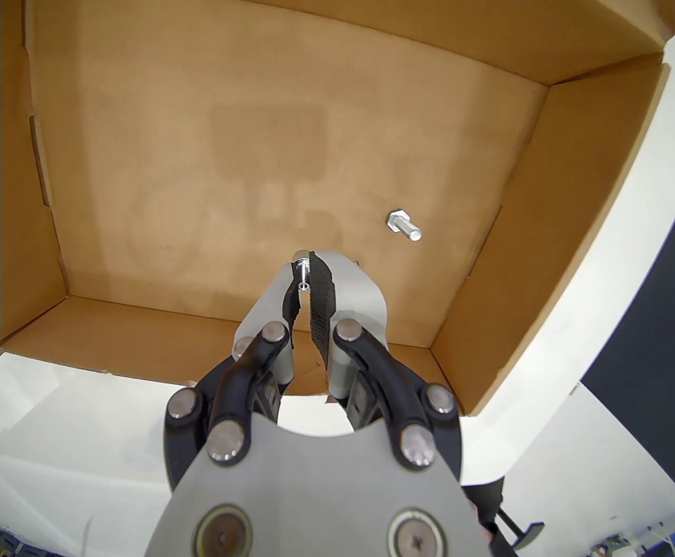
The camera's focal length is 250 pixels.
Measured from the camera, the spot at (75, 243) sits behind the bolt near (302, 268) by 4.8 centimetres.
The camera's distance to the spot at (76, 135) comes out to 14.6 centimetres.
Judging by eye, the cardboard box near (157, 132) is 14.6 centimetres from the camera.
